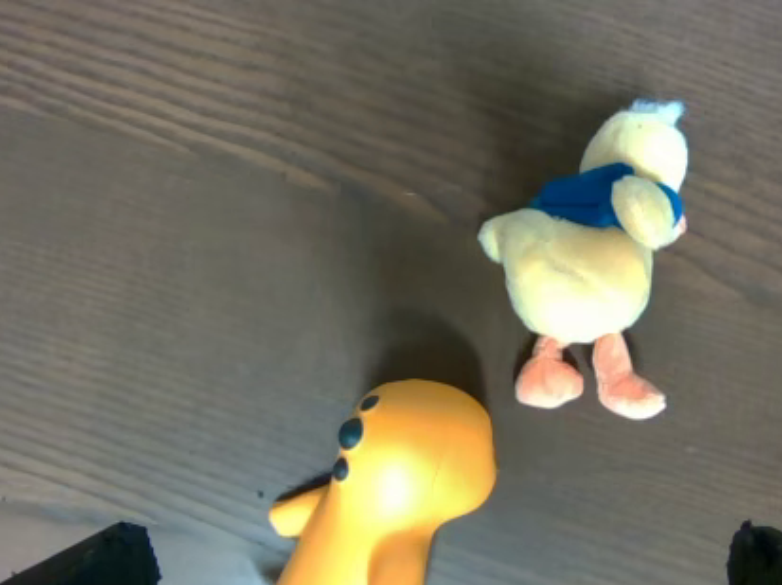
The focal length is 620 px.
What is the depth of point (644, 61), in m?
0.340
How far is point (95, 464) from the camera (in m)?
0.293
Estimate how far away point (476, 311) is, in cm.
31.4
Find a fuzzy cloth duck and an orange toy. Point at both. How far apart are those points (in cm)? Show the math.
Fuzzy cloth duck: at (572, 245), depth ≈ 25.5 cm
Orange toy: at (413, 474), depth ≈ 24.0 cm
Gap in the image plane ≈ 11.2 cm
Depth gap = 25.5 - 24.0 = 1.5 cm
Straight-line distance = sqrt(gap in the image plane^2 + depth gap^2) = sqrt(11.2^2 + 1.5^2) = 11.3 cm
